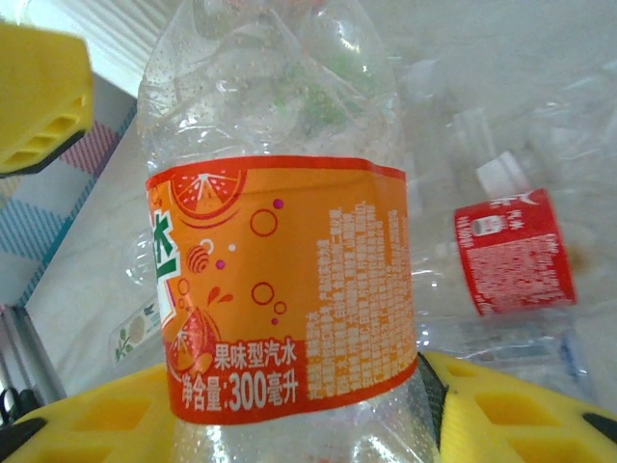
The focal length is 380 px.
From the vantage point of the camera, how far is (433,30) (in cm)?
33.5

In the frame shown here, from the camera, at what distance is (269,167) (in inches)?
2.37

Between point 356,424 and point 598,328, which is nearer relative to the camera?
point 356,424

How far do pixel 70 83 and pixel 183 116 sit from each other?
8.3cm

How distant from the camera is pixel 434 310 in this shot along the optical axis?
0.818ft

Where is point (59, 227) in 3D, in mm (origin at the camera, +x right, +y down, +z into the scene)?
(-430, -10, 660)

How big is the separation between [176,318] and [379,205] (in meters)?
0.040

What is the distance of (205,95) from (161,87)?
1.1 cm

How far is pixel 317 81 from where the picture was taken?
7.3 cm

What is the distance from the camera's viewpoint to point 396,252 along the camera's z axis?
72mm

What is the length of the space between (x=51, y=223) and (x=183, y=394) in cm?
72.4

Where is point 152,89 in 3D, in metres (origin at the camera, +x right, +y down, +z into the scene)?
(-0.030, -0.028, 0.075)

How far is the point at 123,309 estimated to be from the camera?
0.445 meters

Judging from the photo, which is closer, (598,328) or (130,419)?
(130,419)

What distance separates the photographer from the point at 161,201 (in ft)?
0.211

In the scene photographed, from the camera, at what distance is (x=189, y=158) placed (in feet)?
0.209

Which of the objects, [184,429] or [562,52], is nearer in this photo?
[184,429]

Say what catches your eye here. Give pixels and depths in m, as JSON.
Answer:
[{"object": "orange label", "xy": [281, 279], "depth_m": 0.059}]
